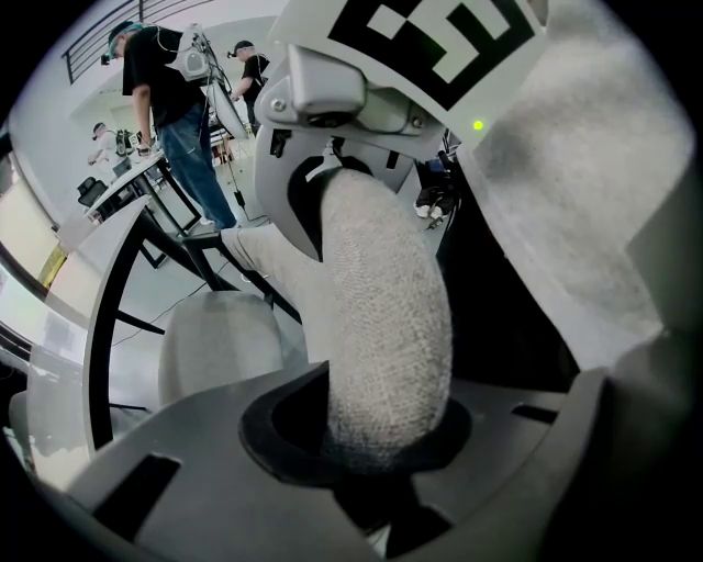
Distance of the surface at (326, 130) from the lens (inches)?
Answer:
2.7 inches
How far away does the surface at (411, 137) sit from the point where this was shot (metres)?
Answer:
0.077 metres
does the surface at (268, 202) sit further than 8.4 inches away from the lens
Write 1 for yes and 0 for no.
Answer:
0
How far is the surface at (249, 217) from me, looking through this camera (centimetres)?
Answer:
131.4 centimetres
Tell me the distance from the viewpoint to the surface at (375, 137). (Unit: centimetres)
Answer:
7.6 centimetres
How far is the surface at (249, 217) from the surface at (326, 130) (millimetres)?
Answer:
1616 millimetres
